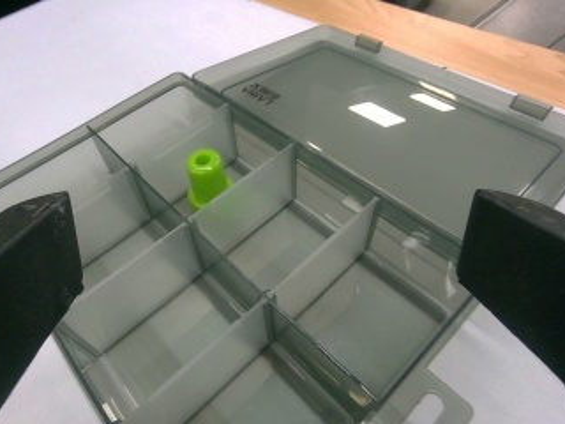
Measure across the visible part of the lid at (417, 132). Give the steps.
Physical size ≈ 20.6 cm
Edge pixels: (243, 54), (559, 196)
Size in pixels = √((559 − 243)² + (196 − 54)²) = 346 px
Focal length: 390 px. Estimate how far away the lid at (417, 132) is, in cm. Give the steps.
Distance from the camera = focal length × physical size ÷ size in pixels = 390 × 20.6 ÷ 346 = 23.2 cm
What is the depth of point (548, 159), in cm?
21.2
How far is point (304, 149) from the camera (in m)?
0.180
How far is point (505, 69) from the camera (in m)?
0.302
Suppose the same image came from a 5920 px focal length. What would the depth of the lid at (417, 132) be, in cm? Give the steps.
Distance from the camera = focal length × physical size ÷ size in pixels = 5920 × 20.6 ÷ 346 = 352.5 cm
